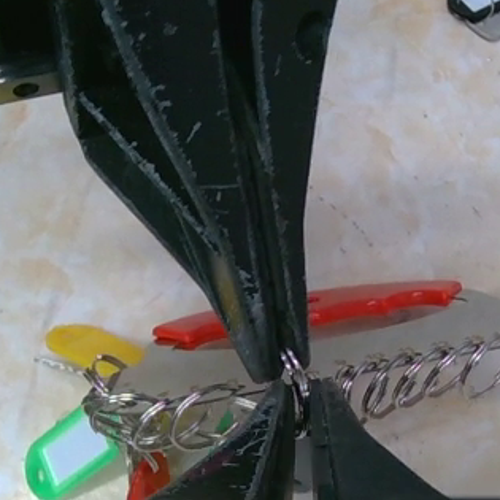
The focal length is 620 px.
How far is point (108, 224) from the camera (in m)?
0.250
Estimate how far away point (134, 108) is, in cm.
14.1
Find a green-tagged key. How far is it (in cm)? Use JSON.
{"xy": [70, 453], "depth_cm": 20.1}
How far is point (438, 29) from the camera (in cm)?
30.1
